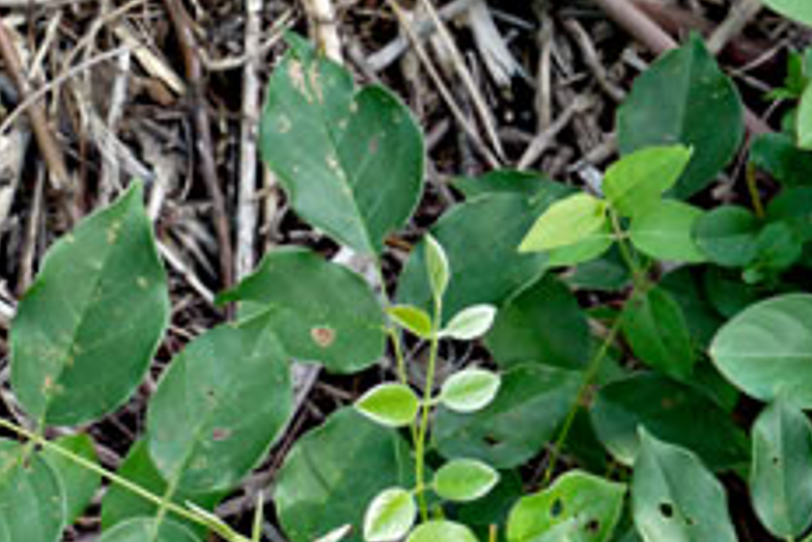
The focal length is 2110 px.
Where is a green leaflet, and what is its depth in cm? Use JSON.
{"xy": [89, 319], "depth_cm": 43.0}
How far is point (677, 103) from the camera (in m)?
0.526
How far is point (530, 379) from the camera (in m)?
0.512
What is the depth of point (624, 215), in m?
0.499
